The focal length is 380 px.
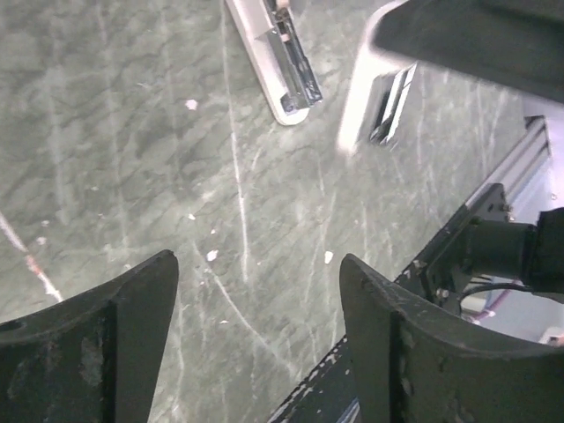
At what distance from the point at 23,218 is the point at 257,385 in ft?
0.619

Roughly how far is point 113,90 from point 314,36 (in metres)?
0.161

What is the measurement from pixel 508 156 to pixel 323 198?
0.357m

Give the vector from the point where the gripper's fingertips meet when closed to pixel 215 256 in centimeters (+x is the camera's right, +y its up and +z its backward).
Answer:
(-3.4, -1.1, -9.8)

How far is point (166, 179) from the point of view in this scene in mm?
223

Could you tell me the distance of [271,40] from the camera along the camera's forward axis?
0.240m

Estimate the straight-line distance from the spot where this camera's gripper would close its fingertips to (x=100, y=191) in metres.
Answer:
0.106

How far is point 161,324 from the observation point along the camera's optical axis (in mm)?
124

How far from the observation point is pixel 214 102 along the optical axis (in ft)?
0.790

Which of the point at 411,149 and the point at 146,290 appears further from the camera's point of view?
the point at 411,149

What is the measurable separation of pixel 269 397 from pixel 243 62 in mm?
240

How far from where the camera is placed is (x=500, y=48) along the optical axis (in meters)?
0.128

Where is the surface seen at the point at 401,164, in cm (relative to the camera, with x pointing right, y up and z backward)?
(11.5, 4.5, -37.0)

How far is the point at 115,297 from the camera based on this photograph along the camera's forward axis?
3.67 inches

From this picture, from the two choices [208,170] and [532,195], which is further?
[532,195]

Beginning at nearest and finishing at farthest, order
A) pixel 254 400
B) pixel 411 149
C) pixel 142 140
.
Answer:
pixel 142 140 → pixel 254 400 → pixel 411 149

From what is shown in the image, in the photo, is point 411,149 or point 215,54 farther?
point 411,149

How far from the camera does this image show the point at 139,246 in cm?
21.6

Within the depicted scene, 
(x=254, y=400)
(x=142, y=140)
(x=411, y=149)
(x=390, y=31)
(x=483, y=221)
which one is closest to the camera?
(x=390, y=31)

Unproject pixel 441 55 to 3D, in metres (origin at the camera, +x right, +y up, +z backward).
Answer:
(0.056, 0.055, -0.135)

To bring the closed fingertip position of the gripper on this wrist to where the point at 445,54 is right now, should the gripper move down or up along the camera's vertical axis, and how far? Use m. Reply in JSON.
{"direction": "up", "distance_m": 0.074}

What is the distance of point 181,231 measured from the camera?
23.1 centimetres

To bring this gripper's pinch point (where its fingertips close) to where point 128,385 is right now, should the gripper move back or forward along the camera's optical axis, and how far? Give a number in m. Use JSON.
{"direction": "back", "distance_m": 0.053}

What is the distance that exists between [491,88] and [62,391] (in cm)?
54.6

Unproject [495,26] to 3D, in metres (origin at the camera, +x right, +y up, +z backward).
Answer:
(0.071, 0.061, -0.127)

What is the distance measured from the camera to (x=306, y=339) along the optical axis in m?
0.302

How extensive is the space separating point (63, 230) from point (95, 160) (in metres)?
0.040
